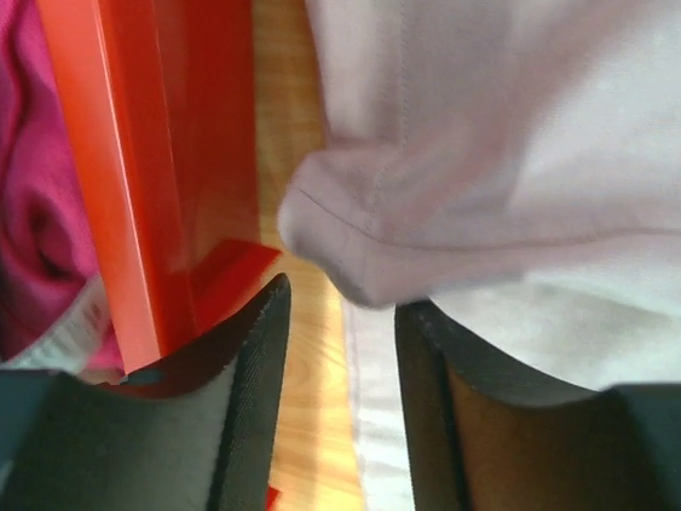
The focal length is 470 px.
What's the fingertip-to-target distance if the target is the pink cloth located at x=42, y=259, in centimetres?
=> It's 8 centimetres.
